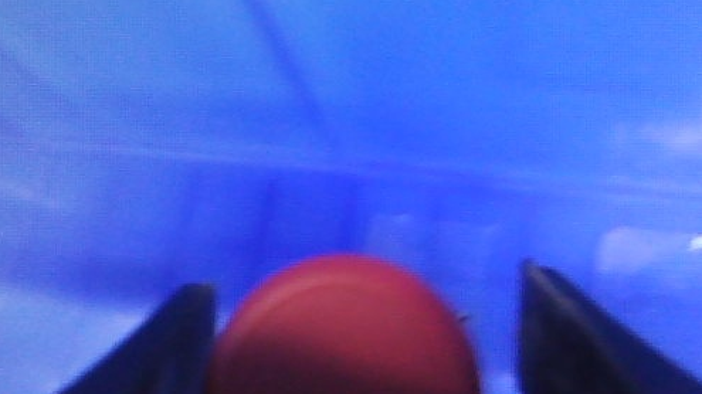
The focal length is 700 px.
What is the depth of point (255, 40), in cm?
12.8
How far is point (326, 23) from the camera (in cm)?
11.9
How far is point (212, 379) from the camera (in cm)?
9.8
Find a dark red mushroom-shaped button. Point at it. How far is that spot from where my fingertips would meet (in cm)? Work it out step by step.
Where the fingertips would meet: pixel (370, 328), depth ≈ 11.7 cm
Dark red mushroom-shaped button: pixel (343, 386), depth ≈ 9.5 cm
Forward = object depth − fingertip depth = 9.5 − 11.7 = -2.2 cm
Right of the fingertips ≈ -0.4 cm
Down from the fingertips ≈ 0.2 cm
Total distance = √(forward² + right² + down²) = √((-2.2)² + (-0.4)² + 0.2²) = 2.2 cm
